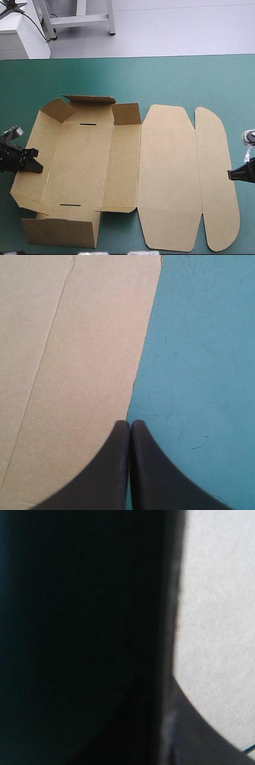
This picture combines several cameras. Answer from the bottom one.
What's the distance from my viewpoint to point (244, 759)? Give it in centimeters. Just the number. 6.4
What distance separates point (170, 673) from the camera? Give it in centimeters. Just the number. 16.9
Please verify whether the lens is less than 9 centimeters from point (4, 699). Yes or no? No
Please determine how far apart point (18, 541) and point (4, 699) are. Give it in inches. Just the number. 2.4
